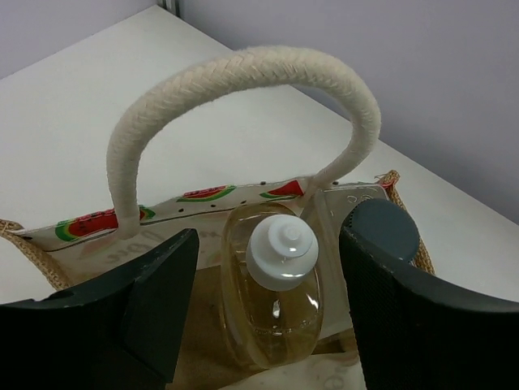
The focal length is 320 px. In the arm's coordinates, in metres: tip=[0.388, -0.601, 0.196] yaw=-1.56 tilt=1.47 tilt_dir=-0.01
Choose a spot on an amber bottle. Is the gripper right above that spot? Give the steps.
Amber bottle: pixel (276, 301)
Where the gripper would land: (265, 236)
Gap right in the picture ≈ 0.009 m
Gap up in the picture ≈ -0.023 m
Picture right, in the arm's axes = (cos(yaw), sin(yaw)) = (cos(-1.56), sin(-1.56)) = (0.011, -1.000)
Picture up, in the arm's axes = (-sin(yaw), cos(yaw)) = (1.000, 0.011)
Move = gap right × picture right + gap up × picture up = 0.009 × (0.011, -1.000) + (-0.023) × (1.000, 0.011) = (-0.023, -0.009) m
Target = tip + move = (0.388, -0.601) + (-0.023, -0.009) = (0.365, -0.610) m
Distance to move = √((-0.023)² + (-0.009)²) = 0.025 m
Lined up (within 0.02 m)? 0.025 ≥ 0.02, so no
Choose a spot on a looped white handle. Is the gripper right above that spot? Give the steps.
Looped white handle: pixel (243, 77)
Where the gripper would land: (265, 236)
Gap right in the picture ≈ -0.017 m
Gap up in the picture ≈ 0.001 m
Picture right, in the arm's axes = (cos(yaw), sin(yaw)) = (cos(-1.56), sin(-1.56)) = (0.011, -1.000)
Picture up, in the arm's axes = (-sin(yaw), cos(yaw)) = (1.000, 0.011)
Move = gap right × picture right + gap up × picture up = -0.017 × (0.011, -1.000) + 0.001 × (1.000, 0.011) = (0.001, 0.017) m
Target = tip + move = (0.388, -0.601) + (0.001, 0.017) = (0.389, -0.584) m
Distance to move = √(0.001² + 0.017²) = 0.017 m
Lined up (within 0.02 m)? 0.017 < 0.02, so yes
